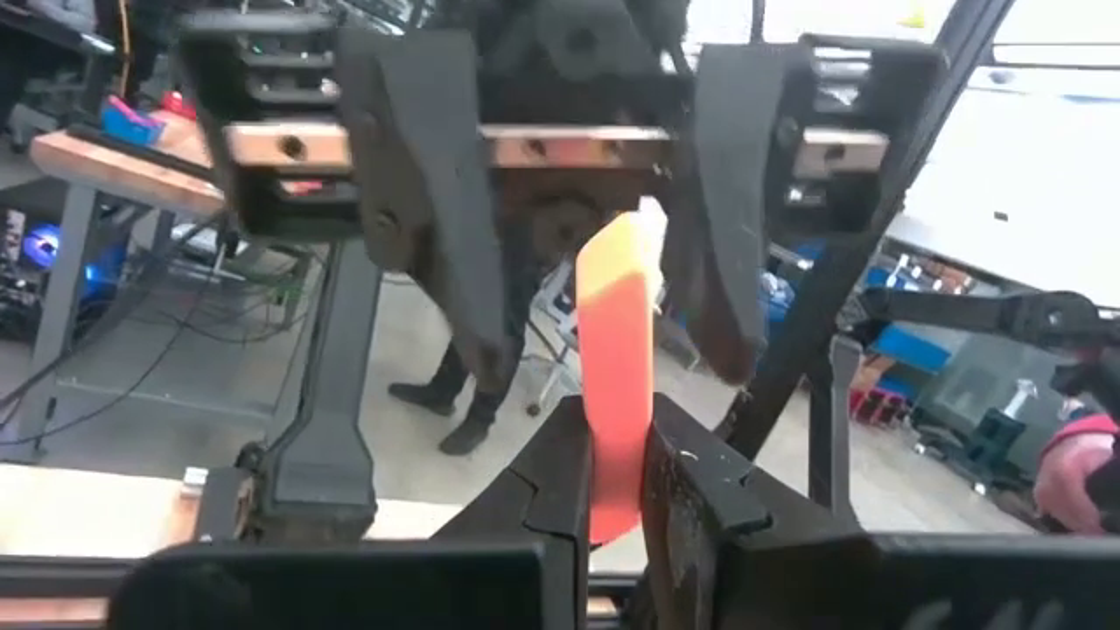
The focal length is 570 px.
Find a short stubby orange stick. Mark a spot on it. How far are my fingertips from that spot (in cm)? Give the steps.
Where the fingertips would meet: at (616, 420), depth ≈ 11.0 cm
Short stubby orange stick: at (616, 261), depth ≈ 8.5 cm
Forward = object depth − fingertip depth = 8.5 − 11.0 = -2.5 cm
Right of the fingertips ≈ -0.2 cm
Down from the fingertips ≈ -2.8 cm
Distance = √(forward² + right² + down²) = √((-2.5)² + (-0.2)² + (-2.8)²) = 3.8 cm
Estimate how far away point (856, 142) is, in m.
0.153
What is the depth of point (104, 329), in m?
1.808
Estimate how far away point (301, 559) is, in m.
0.035
